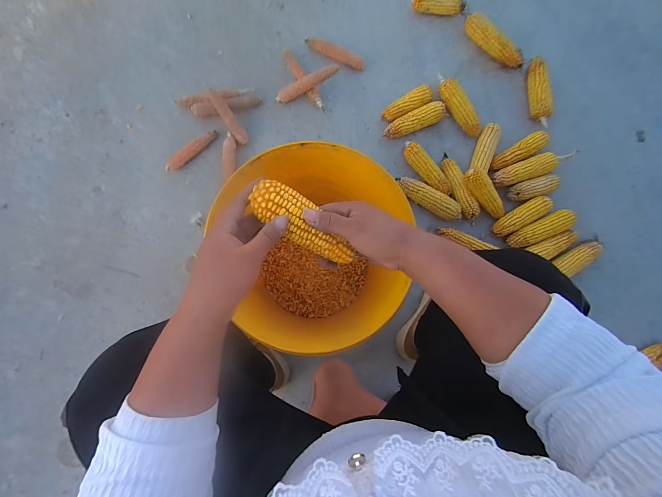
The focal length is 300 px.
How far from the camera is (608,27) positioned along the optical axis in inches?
34.91

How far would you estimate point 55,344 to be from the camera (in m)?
0.686

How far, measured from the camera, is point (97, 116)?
2.504 feet

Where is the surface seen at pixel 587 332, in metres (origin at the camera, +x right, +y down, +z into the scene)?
(0.218, 0.071, 0.256)

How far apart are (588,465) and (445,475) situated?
0.326 ft

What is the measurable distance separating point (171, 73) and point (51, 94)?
29.5 cm

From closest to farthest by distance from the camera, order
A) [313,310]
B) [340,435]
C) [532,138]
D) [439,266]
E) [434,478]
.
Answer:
1. [434,478]
2. [439,266]
3. [340,435]
4. [313,310]
5. [532,138]

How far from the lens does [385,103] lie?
814 mm

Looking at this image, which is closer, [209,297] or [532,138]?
[209,297]

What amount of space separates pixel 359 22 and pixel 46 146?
0.886 m

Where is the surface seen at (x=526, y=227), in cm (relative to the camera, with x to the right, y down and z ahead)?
(47.5, -5.2, 72.7)

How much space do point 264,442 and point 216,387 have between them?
15.23 inches

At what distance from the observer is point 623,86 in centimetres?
85.9

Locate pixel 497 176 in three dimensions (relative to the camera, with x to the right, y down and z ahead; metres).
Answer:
(0.420, -0.182, 0.756)

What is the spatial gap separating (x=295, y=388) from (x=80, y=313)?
53.1 cm

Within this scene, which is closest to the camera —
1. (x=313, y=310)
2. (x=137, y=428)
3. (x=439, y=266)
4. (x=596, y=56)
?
(x=137, y=428)

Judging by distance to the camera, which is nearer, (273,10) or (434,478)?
(434,478)

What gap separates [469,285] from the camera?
11.66 inches

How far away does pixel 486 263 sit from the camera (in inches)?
11.61

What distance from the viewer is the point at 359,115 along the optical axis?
0.809 metres

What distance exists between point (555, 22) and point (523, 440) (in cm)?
115.8

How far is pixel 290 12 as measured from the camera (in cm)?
84.8
